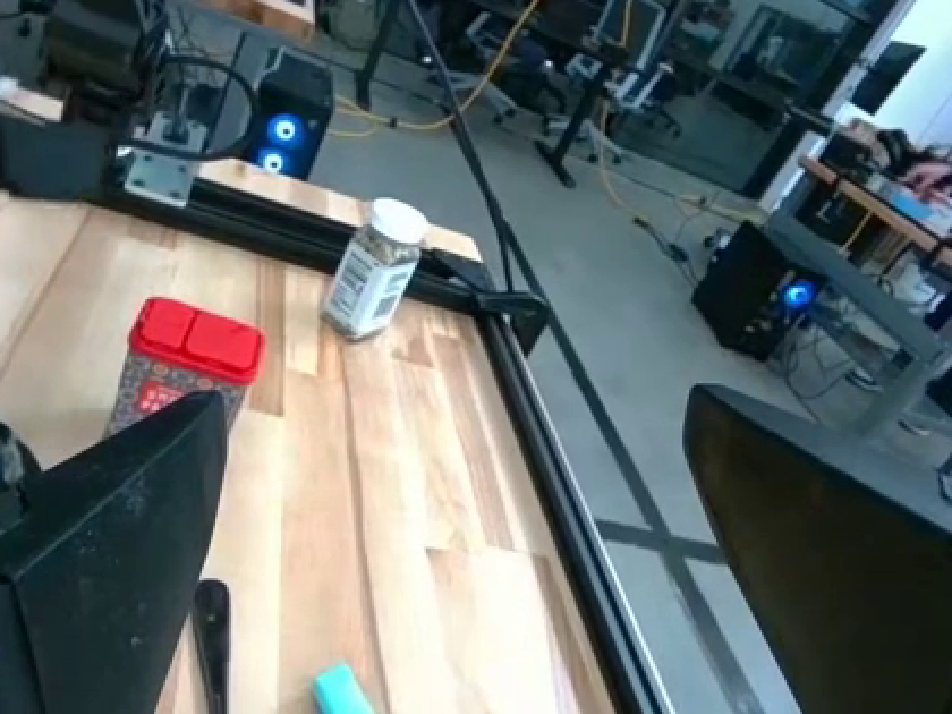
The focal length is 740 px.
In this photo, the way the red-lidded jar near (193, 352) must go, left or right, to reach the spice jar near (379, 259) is right.
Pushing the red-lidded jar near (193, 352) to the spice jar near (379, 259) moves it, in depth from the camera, farther
